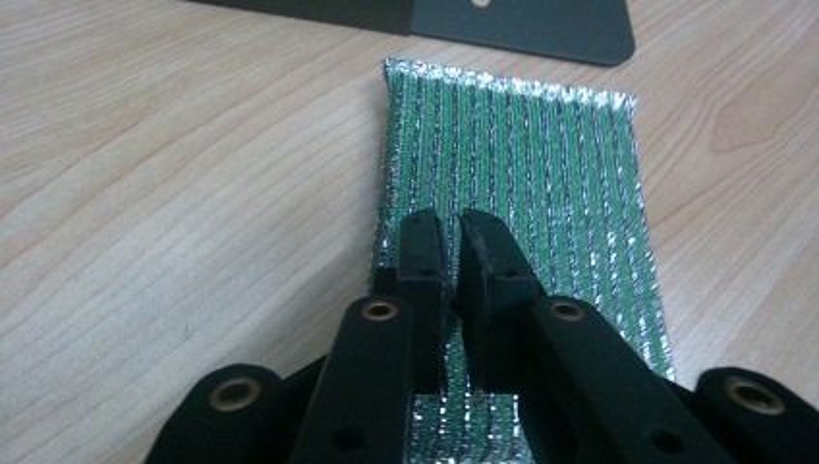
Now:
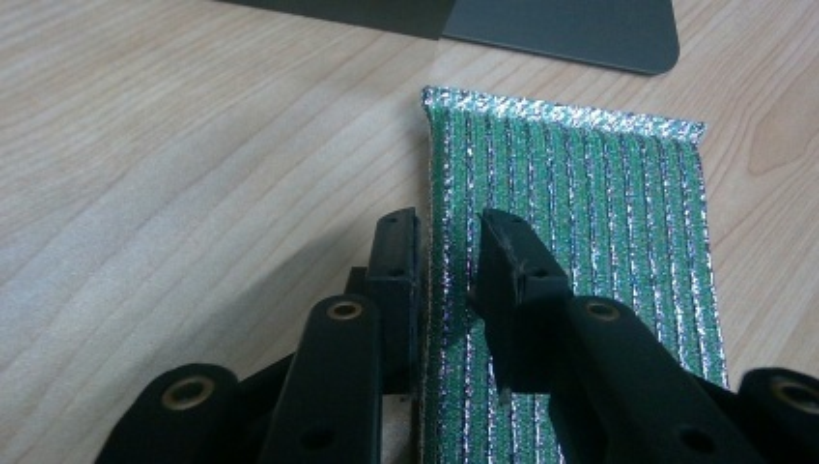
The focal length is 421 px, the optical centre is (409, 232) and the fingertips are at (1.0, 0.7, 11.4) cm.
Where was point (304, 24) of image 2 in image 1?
[295, 23]
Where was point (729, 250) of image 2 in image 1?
[692, 215]
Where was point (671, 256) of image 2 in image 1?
[607, 222]
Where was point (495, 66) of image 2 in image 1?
[458, 56]
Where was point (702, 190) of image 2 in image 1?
[634, 155]
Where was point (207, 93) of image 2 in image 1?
[211, 69]
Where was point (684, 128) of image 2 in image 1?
[618, 99]
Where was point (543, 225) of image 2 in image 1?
[483, 184]
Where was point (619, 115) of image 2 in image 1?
[558, 86]
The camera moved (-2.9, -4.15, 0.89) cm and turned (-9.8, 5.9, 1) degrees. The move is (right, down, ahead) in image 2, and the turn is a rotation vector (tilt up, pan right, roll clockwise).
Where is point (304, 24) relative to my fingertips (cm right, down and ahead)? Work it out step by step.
In image 1: (295, 23)
Lens distortion: small
With the camera's turn undone = (295, 23) rotated by (9.8, -5.9, -1) degrees = (226, -84)
Disparity in y = -84 - 24 = -108 px
Pixels from centre = -84 - 232 = -316 px
Depth = (focal length * move down - pixels from centre * move ahead) / disparity = (421 * (-4.15) - (-316) * 0.89) / (-108) = (-1747.15 - (-281.24)) / (-108) = -1465.91 / (-108) = 13.6 cm
Right of the camera = (x - centre x) * depth / focal length = (304 - 409) * 13.6 / 421 = -3.4 cm
Down from the camera = (y - centre y) * depth / focal length = (24 - 232) * 13.6 / 421 = -6.7 cm
From the fingertips = (right, down, depth) - fingertips = (-3.4, -6.7, 13.6) - (1.0, 0.7, 11.4) = (-4.4, -7.4, 2.2) cm
Between the fingers? no
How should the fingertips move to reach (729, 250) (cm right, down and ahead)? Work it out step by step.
In image 1: (692, 215)
Lens distortion: small
With the camera's turn undone = (692, 215) rotated by (9.8, -5.9, -1) degrees = (637, 140)
Disparity in y = 140 - 250 = -110 px
Pixels from centre = 140 - 232 = -92 px
Depth = (focal length * move down - pixels from centre * move ahead) / disparity = (421 * (-4.15) - (-92) * 0.89) / (-110) = (-1747.15 - (-81.88)) / (-110) = -1665.27 / (-110) = 15.1 cm
Right of the camera ~ 11.6 cm
Down from the camera ~ 0.7 cm
From the fingertips = (right, down, depth) - fingertips = (11.6, 0.7, 15.1) - (1.0, 0.7, 11.4) = (10.6, 0.0, 3.7) cm
Between the fingers? no
